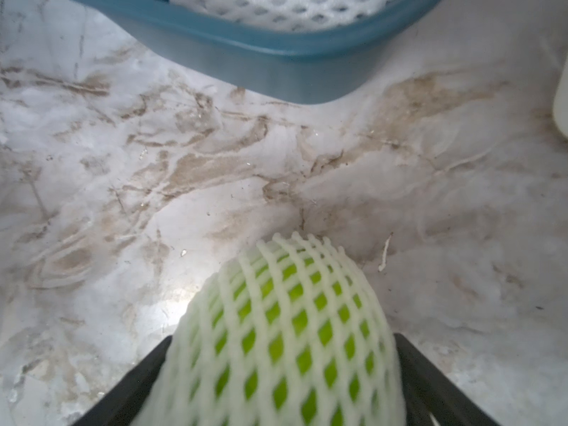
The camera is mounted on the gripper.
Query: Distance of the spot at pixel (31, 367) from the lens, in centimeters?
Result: 15.4
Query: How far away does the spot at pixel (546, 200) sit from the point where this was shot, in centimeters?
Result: 11.1
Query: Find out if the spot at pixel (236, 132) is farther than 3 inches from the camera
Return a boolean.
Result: true
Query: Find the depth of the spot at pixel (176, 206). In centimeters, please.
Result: 13.7
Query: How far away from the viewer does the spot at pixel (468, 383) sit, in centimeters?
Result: 11.8
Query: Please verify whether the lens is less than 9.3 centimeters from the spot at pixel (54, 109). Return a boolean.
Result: false
